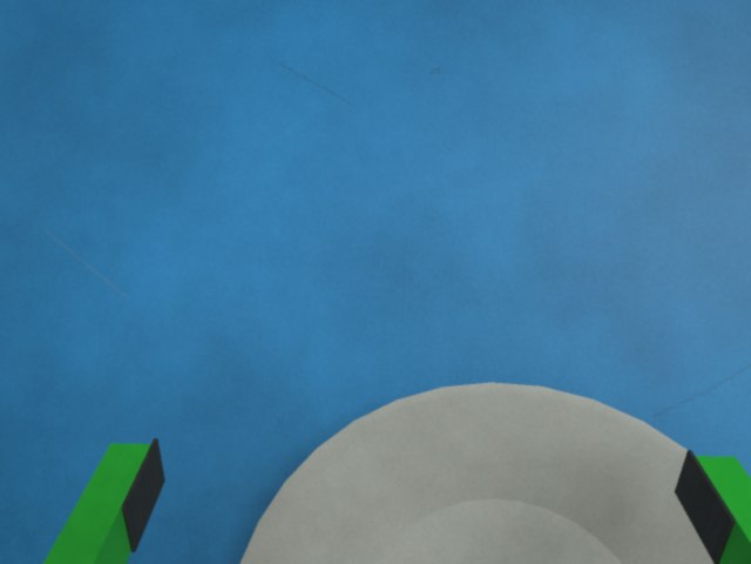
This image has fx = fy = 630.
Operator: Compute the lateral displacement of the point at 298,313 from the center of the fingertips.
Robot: left by 3.3 centimeters
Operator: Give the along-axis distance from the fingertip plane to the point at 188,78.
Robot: 12.7 centimeters
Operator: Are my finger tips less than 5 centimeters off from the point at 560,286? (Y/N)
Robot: N
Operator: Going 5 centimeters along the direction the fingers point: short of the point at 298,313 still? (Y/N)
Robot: Y
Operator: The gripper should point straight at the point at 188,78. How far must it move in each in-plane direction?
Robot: left by 7.3 centimeters / up by 5.2 centimeters
